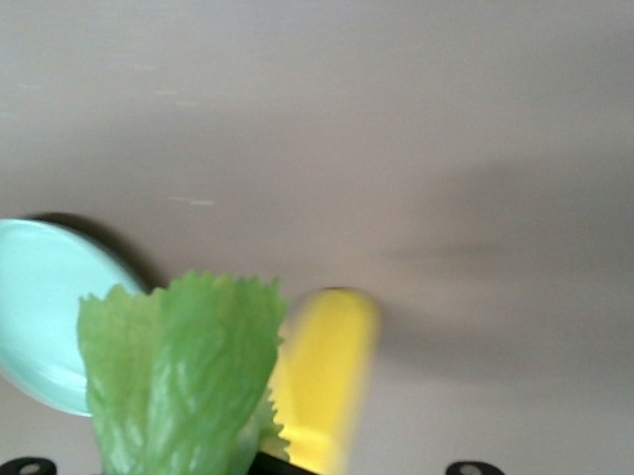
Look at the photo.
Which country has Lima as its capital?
Peru
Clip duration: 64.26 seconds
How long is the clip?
The clip is 64.26 seconds long.
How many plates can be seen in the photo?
One plate can be seen.
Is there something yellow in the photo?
Yes, there is a blurry yellow object near the bottom.
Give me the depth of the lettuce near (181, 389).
Somewhere near 10.4 cm.
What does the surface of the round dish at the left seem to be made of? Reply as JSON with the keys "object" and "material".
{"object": "round dish", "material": "plastic or glazed ceramic"}
